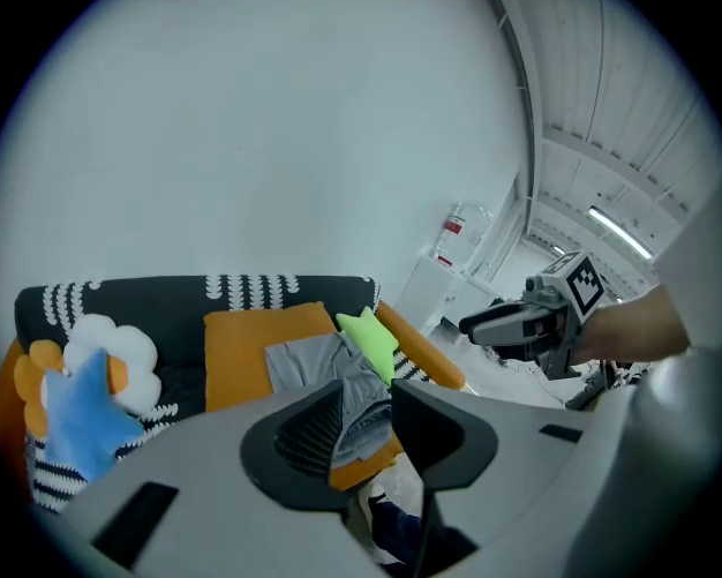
Query: depth from camera for the shorts seen at (299, 361)
[centimeters] A rough figure will do.
Result: 33
Query: Say the depth of the point at (242, 395). [centimeters] A rough figure will do.
Result: 26
Query: the depth at the point at (265, 321)? [centimeters] A rough figure will do.
Result: 43
Query: Depth of the point at (376, 408) minus depth of the point at (253, 422)? [centimeters] A rough figure will do.
Result: 24
Query: which of the point at (427, 301) and the point at (383, 330) does the camera see from farther away
Result: point at (427, 301)
Query: how far away is the point at (430, 325) from the camera in this shot
[centimeters] A rough figure will do.
Result: 122
